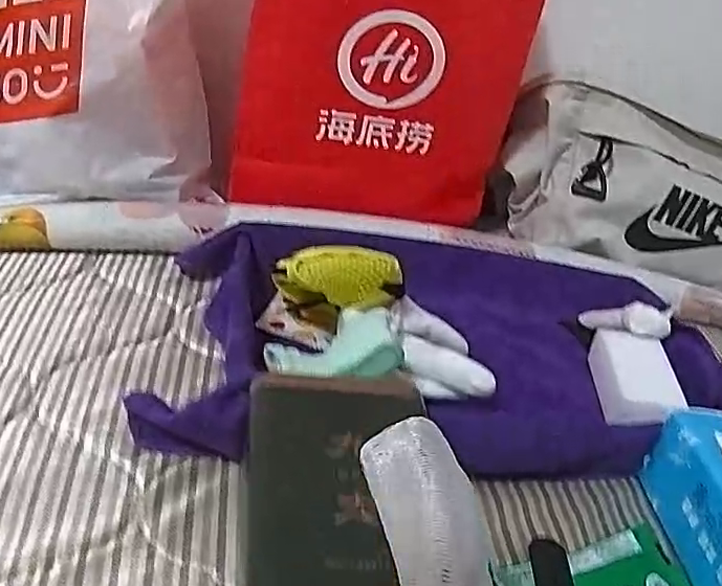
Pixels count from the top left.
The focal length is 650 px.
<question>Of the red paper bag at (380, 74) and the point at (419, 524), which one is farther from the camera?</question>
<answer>The red paper bag.</answer>
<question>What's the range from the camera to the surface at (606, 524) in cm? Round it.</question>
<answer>~32 cm.</answer>
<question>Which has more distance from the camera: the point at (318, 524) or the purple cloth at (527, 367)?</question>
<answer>The purple cloth.</answer>
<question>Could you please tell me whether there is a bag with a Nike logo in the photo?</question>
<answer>Yes, a light-coloured bag with a black Nike logo is on the right.</answer>
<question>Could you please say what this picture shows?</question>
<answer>The picture shows a purple cloth with assorted small items on a striped quilted surface, with several bags standing behind it.</answer>
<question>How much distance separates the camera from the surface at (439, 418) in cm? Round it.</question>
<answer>~31 cm.</answer>
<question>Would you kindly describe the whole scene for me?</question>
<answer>A purple cloth lies on a striped, quilted surface, holding a yellow-green textured item, a pale green item, some white items and a white block. A dark rectangular object and a whitish, fabric-like shape are in the foreground, with blue and green items at the lower right. Behind the cloth are a white bag with an orange-red logo, a bright red bag with white lettering and a light-coloured Nike bag.</answer>
